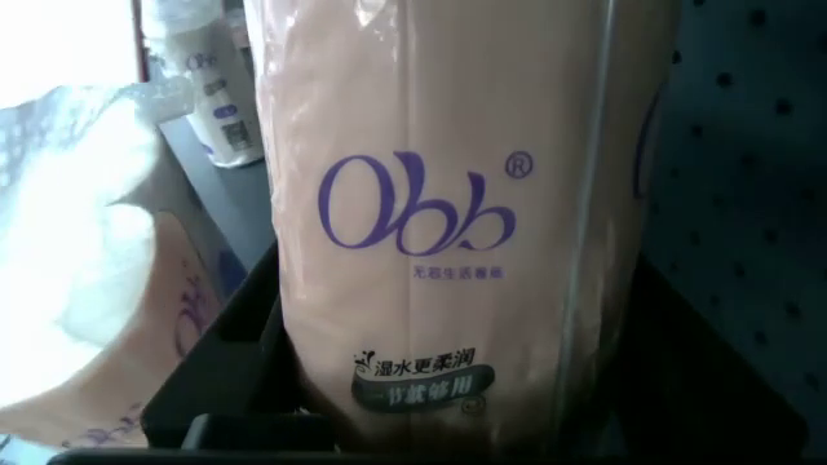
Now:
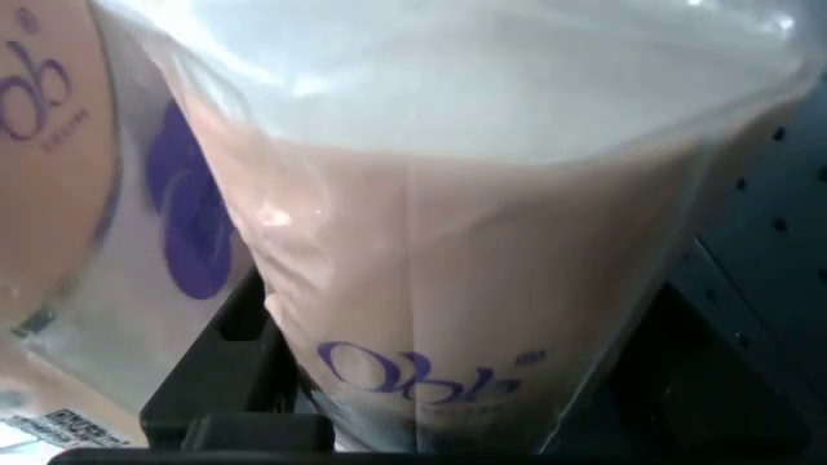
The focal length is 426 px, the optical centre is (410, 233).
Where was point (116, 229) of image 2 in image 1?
hidden
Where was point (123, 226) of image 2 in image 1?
hidden
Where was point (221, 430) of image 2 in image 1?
on the gripper
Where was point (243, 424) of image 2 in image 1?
on the gripper
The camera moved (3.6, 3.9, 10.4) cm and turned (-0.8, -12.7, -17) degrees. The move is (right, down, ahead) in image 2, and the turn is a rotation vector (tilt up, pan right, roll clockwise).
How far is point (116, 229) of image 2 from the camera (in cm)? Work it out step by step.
Match in image 1: hidden, so can't triangulate
Estimated depth ≈ 12.4 cm
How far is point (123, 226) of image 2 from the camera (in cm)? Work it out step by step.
Match in image 1: hidden, so can't triangulate
Estimated depth ≈ 12.7 cm
